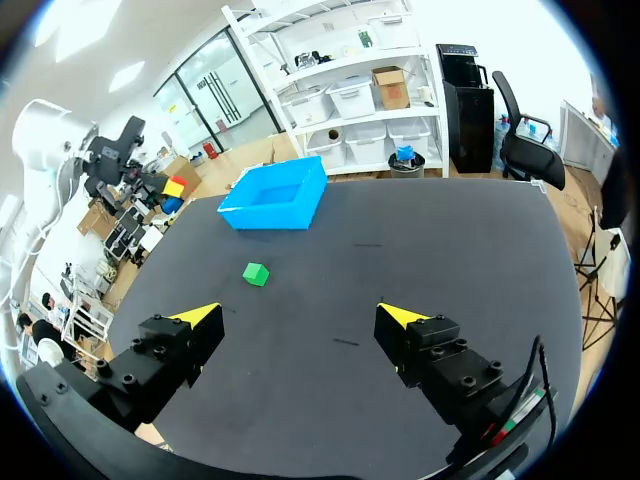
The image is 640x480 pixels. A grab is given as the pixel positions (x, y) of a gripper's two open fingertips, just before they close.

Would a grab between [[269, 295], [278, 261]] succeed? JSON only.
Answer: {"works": false, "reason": "misses"}

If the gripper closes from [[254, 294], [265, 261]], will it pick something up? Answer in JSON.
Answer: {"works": true}

